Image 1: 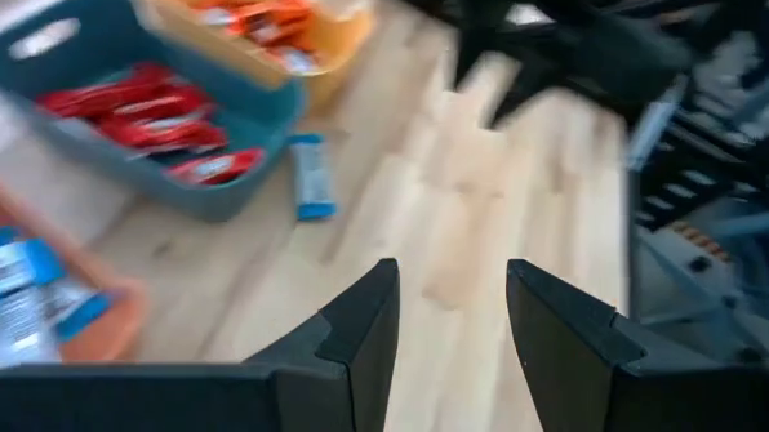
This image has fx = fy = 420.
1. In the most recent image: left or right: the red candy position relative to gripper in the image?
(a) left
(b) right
a
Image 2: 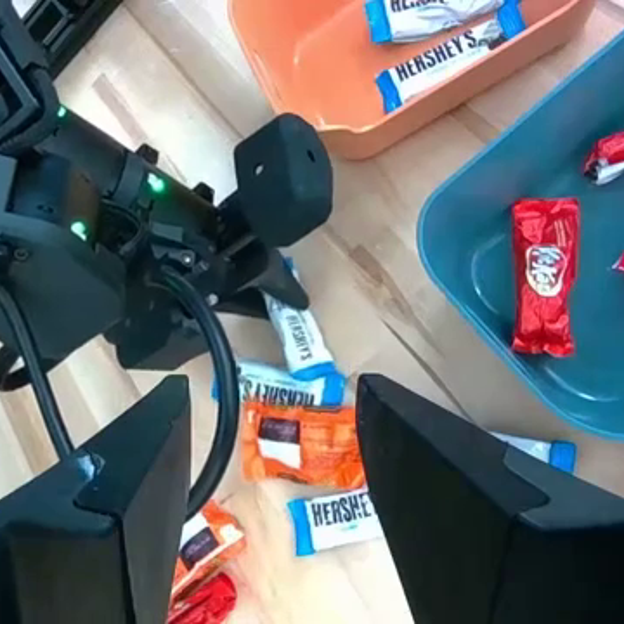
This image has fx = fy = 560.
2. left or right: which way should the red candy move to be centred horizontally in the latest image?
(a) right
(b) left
b
